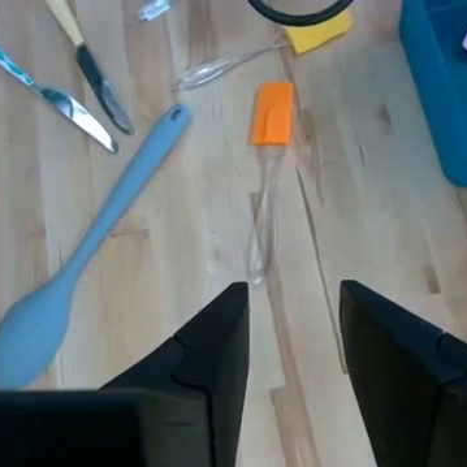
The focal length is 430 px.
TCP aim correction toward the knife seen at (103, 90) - 15.6 centimeters left and 4.1 centimeters up
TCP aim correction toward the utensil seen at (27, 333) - 19.7 centimeters left and 13.8 centimeters down
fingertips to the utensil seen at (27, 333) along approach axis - 18.9 centimeters
